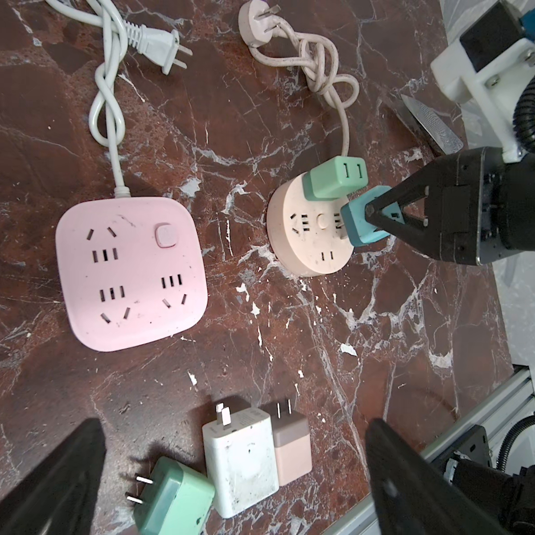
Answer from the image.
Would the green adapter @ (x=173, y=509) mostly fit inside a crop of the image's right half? No
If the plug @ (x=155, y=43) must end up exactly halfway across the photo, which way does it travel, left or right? Right
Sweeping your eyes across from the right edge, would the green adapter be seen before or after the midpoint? After
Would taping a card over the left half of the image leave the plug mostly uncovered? No
